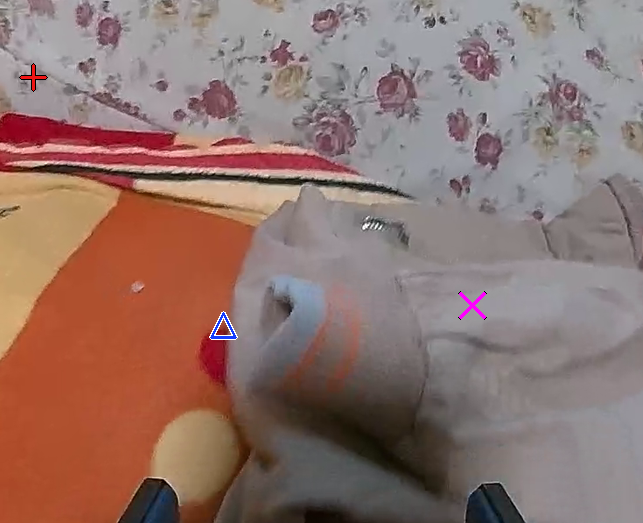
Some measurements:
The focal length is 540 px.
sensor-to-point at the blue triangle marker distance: 23.2cm.
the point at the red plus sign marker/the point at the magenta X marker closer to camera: The point at the magenta X marker.
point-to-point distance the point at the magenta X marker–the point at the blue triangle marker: 10.6cm.
